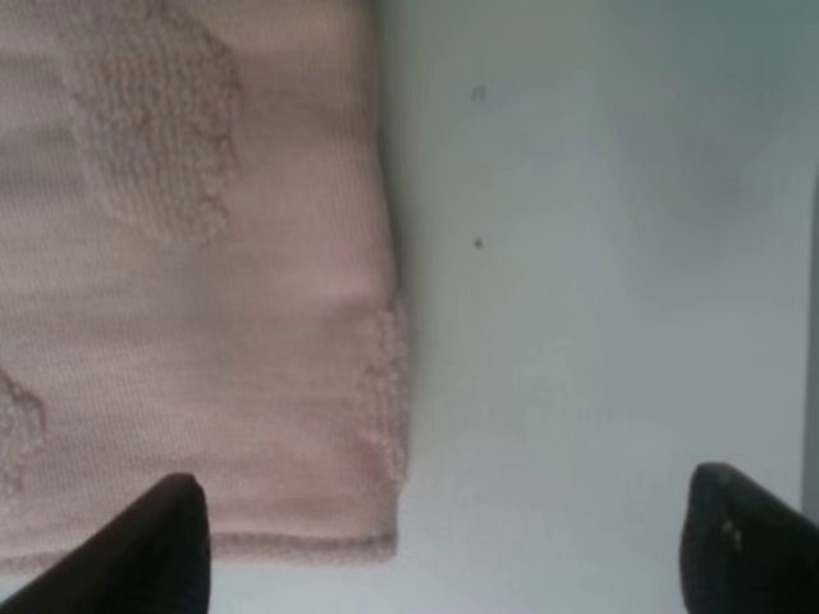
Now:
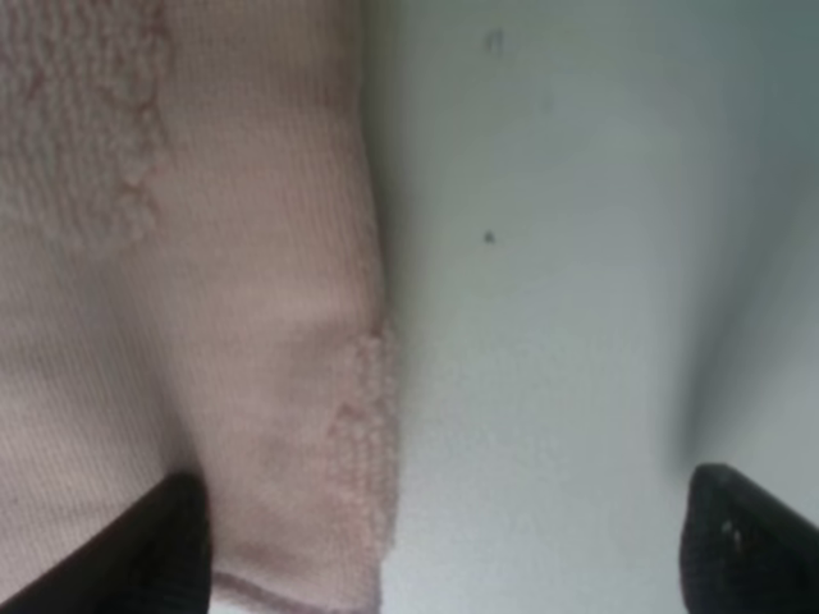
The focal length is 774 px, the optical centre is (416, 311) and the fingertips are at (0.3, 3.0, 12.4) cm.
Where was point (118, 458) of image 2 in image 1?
[184, 418]
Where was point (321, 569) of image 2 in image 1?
[358, 502]
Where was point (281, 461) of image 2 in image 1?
[320, 414]
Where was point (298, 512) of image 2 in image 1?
[336, 456]
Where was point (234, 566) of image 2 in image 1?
[271, 521]
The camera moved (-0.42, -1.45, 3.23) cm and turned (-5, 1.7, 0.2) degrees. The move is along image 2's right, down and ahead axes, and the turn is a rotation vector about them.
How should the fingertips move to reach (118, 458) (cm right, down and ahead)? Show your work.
In image 1: (184, 418)
Lens distortion: small
Without the rotation = (184, 418) rotated by (5, -1.7, -0.2) degrees = (161, 351)
Shift in y = 351 - 458 = -107 px
Pixels from centre = 351 - 311 = 40 px
Depth = (focal length * move down - pixels from centre * move ahead) / shift = (774 * (-1.45) - 40 * 3.23) / (-107) = (-1122.3 - 129.2) / (-107) = -1251.5 / (-107) = 11.7 cm
Right of the camera = (x - centre x) * depth / focal length = (118 - 416) * 11.7 / 774 = -4.5 cm
Down from the camera = (y - centre y) * depth / focal length = (458 - 311) * 11.7 / 774 = 2.2 cm
From the fingertips = (right, down, depth) - fingertips = (-4.5, 2.2, 11.7) - (0.3, 3.0, 12.4) = (-4.8, -0.8, -0.7) cm
Between the fingers? maybe
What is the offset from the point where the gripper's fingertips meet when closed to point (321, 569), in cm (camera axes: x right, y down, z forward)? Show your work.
In image 1: (358, 502)
Lens distortion: small
Without the rotation = (358, 502) rotated by (5, -1.7, -0.2) degrees = (337, 432)
Shift in y = 432 - 569 = -137 px
Pixels from centre = 432 - 311 = 121 px
Depth = (focal length * move down - pixels from centre * move ahead) / shift = (774 * (-1.45) - 121 * 3.23) / (-137) = (-1122.3 - 390.83) / (-137) = -1513.13 / (-137) = 11.0 cm
Right of the camera = (x - centre x) * depth / focal length = (321 - 416) * 11.0 / 774 = -1.4 cm
Down from the camera = (y - centre y) * depth / focal length = (569 - 311) * 11.0 / 774 = 3.7 cm
From the fingertips = (right, down, depth) - fingertips = (-1.4, 3.7, 11.0) - (0.3, 3.0, 12.4) = (-1.7, 0.7, -1.4) cm
Between the fingers? yes
